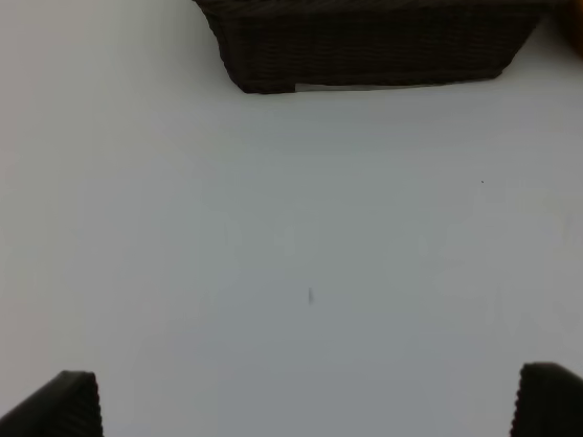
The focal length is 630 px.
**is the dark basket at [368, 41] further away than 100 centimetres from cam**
no

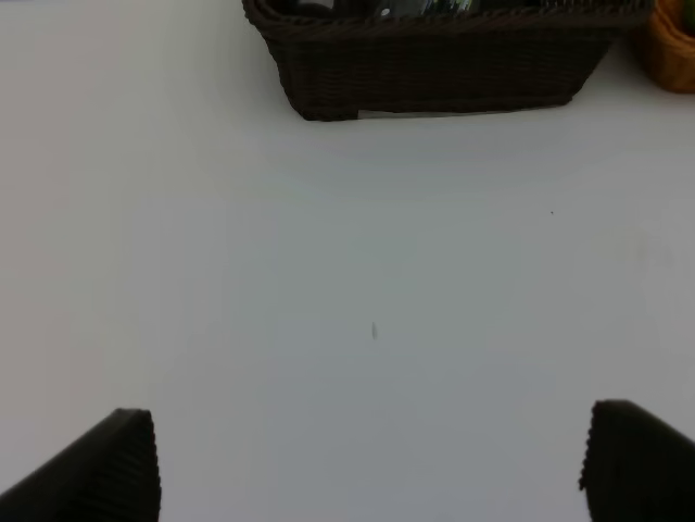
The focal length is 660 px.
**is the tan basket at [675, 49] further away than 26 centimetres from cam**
yes

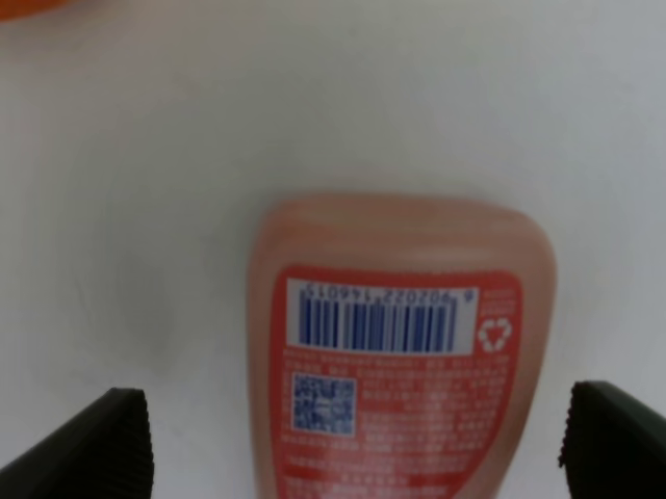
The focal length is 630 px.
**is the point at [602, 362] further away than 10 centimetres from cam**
yes

